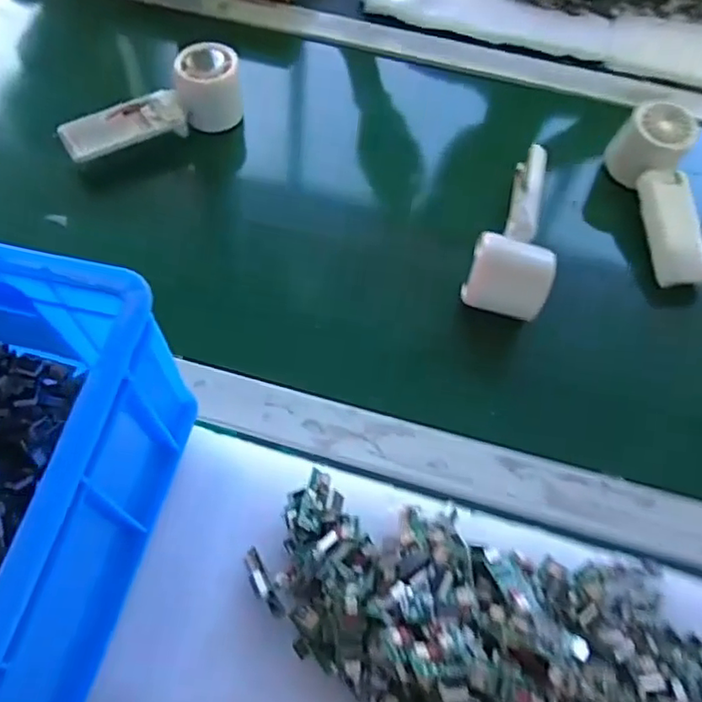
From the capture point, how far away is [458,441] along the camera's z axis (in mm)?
430

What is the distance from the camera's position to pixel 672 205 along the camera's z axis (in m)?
0.524

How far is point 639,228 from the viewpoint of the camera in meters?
0.541

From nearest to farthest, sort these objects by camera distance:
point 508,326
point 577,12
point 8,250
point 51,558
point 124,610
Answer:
point 51,558 < point 8,250 < point 124,610 < point 508,326 < point 577,12

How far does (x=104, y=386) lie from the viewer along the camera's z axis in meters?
0.253

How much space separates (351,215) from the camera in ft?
3.090

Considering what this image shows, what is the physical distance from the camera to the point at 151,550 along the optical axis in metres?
0.331

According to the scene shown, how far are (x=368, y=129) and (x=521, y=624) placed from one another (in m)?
0.773

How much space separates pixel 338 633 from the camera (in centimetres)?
31.0

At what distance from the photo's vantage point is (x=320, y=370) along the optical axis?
0.948 metres

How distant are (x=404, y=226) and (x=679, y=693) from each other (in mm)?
756

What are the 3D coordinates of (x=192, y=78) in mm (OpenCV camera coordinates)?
(-141, -239, 531)

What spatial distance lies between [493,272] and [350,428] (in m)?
0.158

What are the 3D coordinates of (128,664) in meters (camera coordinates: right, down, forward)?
(-0.121, 0.169, 0.314)

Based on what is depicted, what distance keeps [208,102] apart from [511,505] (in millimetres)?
431

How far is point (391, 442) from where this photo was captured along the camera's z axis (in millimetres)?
421

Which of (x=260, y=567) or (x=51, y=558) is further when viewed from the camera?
(x=260, y=567)

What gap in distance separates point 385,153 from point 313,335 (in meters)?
0.299

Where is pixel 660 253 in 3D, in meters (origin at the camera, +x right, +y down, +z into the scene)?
(0.256, -0.081, 0.518)

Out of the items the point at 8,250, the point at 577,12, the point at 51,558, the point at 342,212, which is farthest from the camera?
the point at 342,212

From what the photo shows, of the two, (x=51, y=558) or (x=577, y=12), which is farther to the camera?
(x=577, y=12)

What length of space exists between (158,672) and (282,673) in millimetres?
67

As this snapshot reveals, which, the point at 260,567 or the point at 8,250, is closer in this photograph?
the point at 8,250
